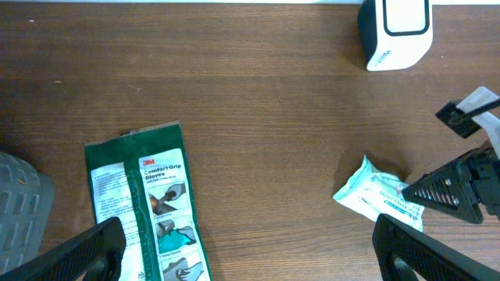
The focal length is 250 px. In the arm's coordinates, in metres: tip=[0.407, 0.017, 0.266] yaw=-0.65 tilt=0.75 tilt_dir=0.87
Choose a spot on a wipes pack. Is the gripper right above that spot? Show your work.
Wipes pack: at (370, 195)
Where the gripper would land: (240, 220)
Gap right in the picture ~ 0.187 m
Gap up in the picture ~ 0.035 m
Picture right, in the arm's axes = (cos(yaw), sin(yaw)) = (cos(-0.65), sin(-0.65)) = (0.796, -0.605)
Picture up, in the arm's axes = (-sin(yaw), cos(yaw)) = (0.605, 0.796)
Move = gap right * picture right + gap up * picture up = 0.187 * (0.796, -0.605) + 0.035 * (0.605, 0.796) = (0.170, -0.085) m
New position = tip + move = (0.407, 0.017) + (0.170, -0.085) = (0.577, -0.068) m
Length of the move = sqrt(0.170**2 + (-0.085)**2) = 0.190 m
Lined up (within 0.02 m)? 0.190 >= 0.02, so no
